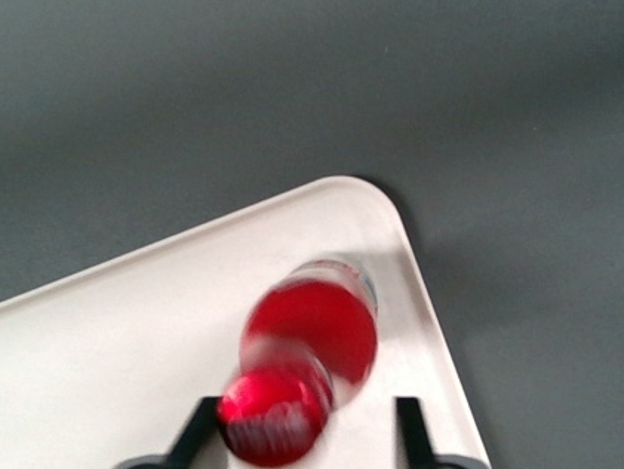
camera-to-spot at pixel 400,164 distance ... 12in
the spot at pixel 331,156 depth estimate ... 12in
the spot at pixel 304,302 ↔ the spot at pixel 174,110 distance ... 7in
depth to the spot at pixel 304,302 ... 7in
the spot at pixel 331,156 ↔ the spot at pixel 531,422 distance ... 7in
the spot at pixel 174,110 depth from viewpoint ... 13in
depth reading for the spot at pixel 166,94 ... 13in
